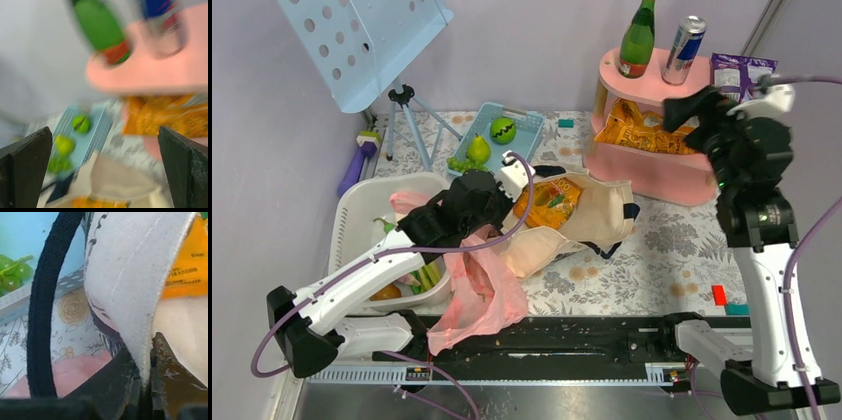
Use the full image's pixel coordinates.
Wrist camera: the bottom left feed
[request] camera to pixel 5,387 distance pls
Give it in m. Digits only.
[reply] 0.45
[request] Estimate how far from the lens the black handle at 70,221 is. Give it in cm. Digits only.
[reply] 13
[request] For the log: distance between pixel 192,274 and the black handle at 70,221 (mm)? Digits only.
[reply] 207
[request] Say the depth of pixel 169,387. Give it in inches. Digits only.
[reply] 3
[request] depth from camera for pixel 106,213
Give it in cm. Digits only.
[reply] 12
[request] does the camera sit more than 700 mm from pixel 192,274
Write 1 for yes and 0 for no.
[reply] 0
